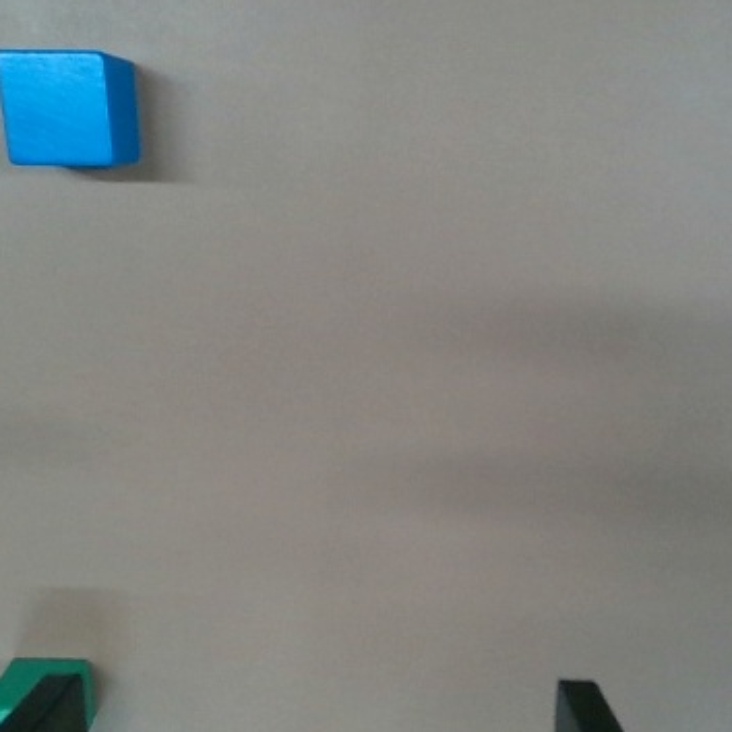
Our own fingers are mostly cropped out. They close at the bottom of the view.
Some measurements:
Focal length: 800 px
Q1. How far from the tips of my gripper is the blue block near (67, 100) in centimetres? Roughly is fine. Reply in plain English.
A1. Straight-line range from the fingertips to the blue block near (67, 100): 31 cm.

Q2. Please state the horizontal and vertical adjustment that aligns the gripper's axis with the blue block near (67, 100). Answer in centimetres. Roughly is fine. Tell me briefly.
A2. Move 13 cm left and 18 cm up.

